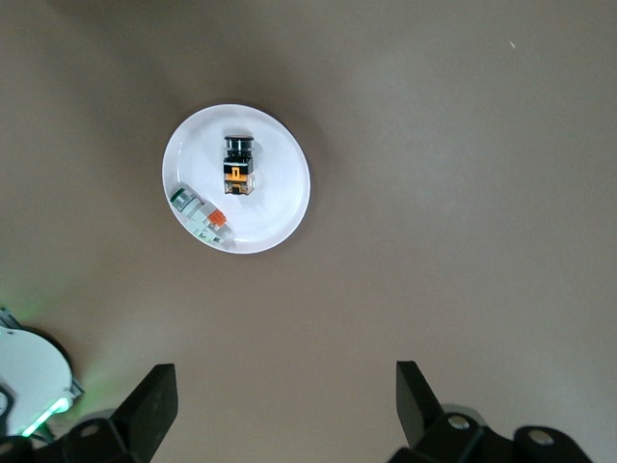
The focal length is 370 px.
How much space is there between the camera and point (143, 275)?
1.739 ft

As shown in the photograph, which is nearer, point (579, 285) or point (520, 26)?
point (520, 26)

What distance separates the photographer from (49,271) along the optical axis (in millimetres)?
544

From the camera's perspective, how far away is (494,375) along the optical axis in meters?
0.526

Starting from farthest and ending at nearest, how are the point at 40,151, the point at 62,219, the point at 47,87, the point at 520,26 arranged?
the point at 62,219, the point at 40,151, the point at 47,87, the point at 520,26

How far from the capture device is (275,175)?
0.453m

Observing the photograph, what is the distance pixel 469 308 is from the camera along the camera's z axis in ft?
1.622

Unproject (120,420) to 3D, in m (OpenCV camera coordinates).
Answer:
(-0.058, 0.057, 0.113)

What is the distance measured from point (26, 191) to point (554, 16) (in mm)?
666

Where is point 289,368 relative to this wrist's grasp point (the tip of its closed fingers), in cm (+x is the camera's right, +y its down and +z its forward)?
(-2.1, 14.4, 39.5)

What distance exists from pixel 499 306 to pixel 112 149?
21.27 inches

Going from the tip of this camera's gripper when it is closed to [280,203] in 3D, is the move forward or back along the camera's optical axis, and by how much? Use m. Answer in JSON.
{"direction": "forward", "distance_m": 0.301}

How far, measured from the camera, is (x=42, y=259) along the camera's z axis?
0.538 metres

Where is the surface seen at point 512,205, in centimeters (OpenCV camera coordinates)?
(24.0, -3.2, 44.2)

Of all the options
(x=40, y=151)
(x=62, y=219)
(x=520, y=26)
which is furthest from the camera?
(x=62, y=219)

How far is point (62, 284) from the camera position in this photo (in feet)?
1.804

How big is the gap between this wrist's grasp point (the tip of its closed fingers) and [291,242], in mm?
329

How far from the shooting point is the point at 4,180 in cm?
50.0

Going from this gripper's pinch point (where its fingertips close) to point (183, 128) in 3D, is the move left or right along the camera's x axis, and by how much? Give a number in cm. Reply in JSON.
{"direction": "left", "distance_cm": 13.6}

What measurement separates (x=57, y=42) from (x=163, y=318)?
0.377m

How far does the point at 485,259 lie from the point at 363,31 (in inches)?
12.09

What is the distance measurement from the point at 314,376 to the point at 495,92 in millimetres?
445

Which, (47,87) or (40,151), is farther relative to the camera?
(40,151)

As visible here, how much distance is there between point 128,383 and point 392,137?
21.93 inches

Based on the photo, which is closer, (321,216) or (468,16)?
(468,16)

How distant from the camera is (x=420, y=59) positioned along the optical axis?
1.309ft

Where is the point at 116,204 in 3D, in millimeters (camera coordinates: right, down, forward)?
(-260, -37, 496)
